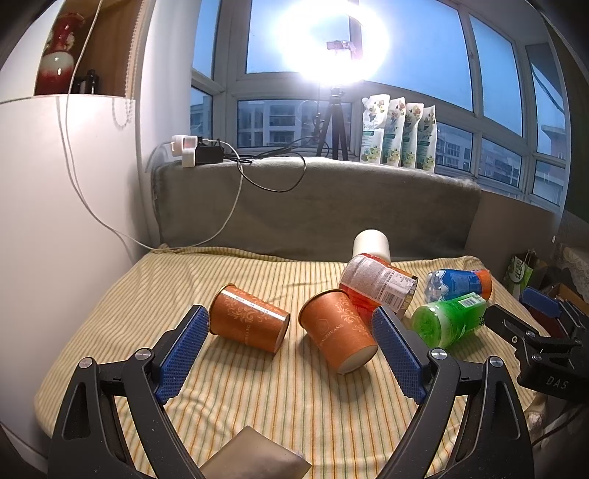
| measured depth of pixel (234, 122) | 108.1 centimeters. |
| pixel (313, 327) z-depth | 24.3 centimeters. |
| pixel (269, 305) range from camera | 26.1 centimeters. |
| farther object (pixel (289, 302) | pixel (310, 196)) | Pixel (310, 196). |
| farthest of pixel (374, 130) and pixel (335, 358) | Pixel (374, 130). |
